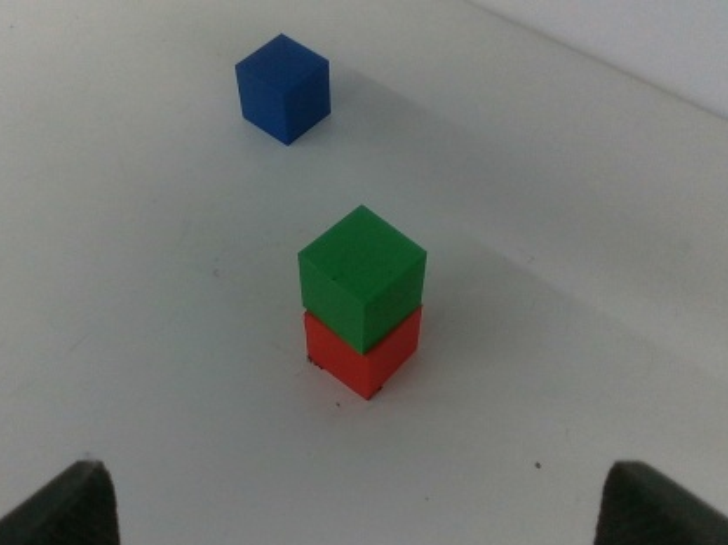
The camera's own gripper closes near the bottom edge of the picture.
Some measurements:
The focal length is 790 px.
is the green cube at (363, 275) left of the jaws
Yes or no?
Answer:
no
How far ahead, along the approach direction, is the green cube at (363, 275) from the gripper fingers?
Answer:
10.9in
